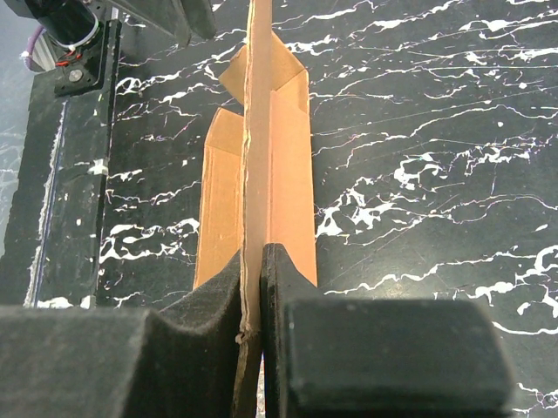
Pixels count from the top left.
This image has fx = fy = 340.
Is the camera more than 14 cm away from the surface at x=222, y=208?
Yes

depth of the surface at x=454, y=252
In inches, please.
11.2 in

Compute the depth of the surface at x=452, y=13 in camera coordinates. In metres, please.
0.371 m

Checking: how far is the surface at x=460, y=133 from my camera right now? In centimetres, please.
32.1 cm

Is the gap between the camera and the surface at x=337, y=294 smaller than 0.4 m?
Yes

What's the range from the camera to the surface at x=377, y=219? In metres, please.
0.309 m

